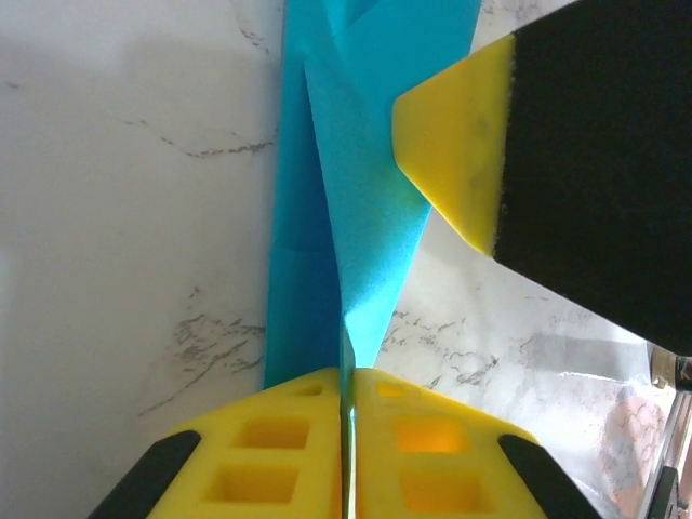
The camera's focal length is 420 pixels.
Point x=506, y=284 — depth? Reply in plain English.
6.5 inches or so.
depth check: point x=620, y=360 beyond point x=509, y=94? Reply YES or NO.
YES
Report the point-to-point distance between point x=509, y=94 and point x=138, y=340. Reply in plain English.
roughly 2.8 inches
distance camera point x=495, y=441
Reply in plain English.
About 2.4 inches from the camera.
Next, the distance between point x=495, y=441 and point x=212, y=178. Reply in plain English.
Best guess: 2.6 inches.
